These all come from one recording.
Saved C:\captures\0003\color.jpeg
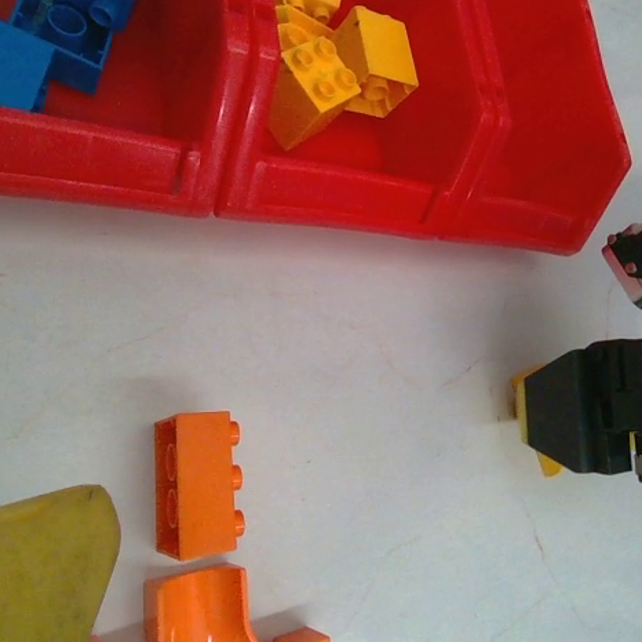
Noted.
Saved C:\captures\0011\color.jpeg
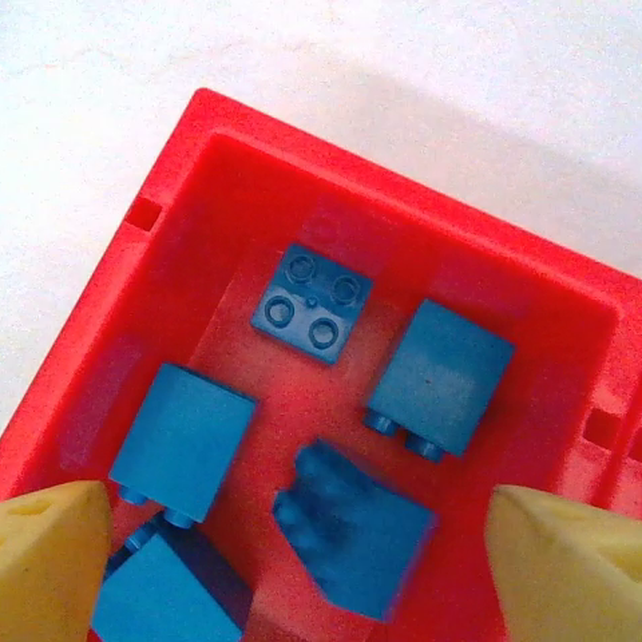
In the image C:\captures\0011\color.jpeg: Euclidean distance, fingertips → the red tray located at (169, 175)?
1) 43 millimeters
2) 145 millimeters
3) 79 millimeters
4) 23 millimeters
3
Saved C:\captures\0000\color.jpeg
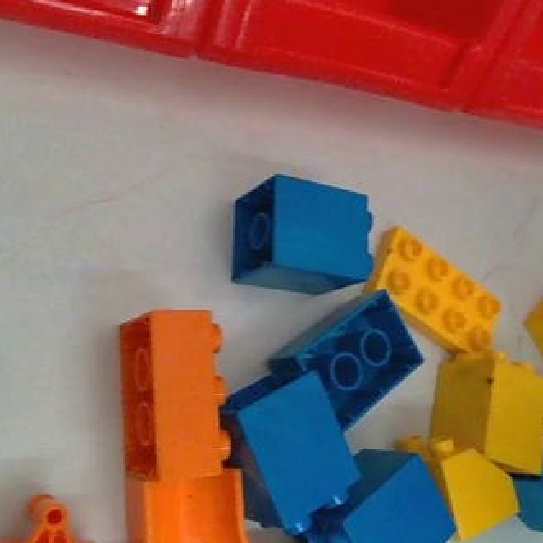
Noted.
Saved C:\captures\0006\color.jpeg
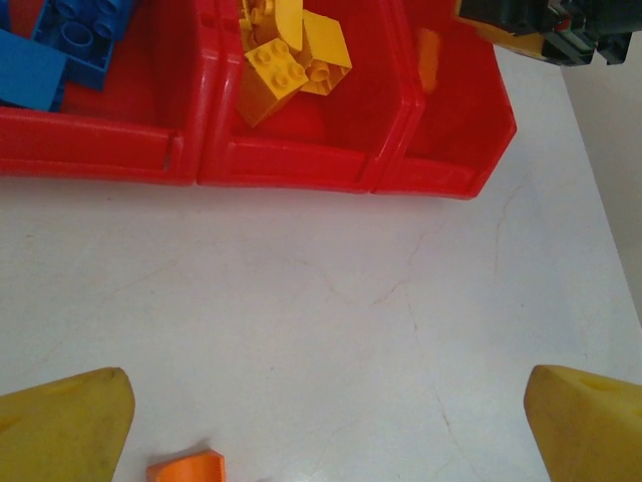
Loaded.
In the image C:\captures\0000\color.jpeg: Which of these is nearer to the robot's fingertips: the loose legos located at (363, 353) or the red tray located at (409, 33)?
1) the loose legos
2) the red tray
1
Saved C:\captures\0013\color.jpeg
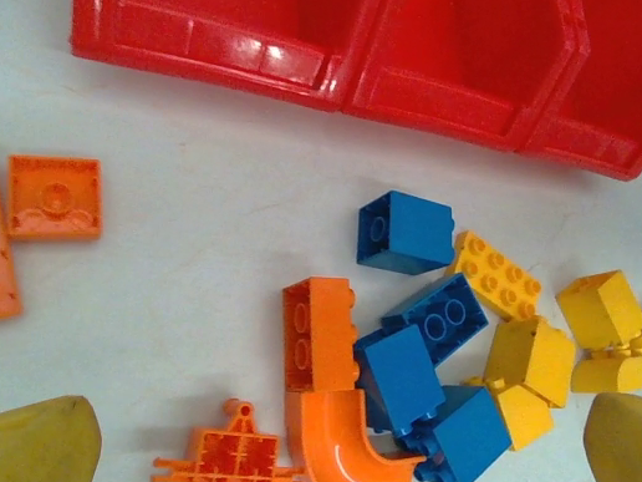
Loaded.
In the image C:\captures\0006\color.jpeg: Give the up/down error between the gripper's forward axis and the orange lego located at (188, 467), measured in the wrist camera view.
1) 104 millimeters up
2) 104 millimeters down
2
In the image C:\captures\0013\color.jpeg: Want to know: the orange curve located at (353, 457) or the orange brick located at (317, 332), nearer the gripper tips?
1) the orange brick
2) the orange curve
1
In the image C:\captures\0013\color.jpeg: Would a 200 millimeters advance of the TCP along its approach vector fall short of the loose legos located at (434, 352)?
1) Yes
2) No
2
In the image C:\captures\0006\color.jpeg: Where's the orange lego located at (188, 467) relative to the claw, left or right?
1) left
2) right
1
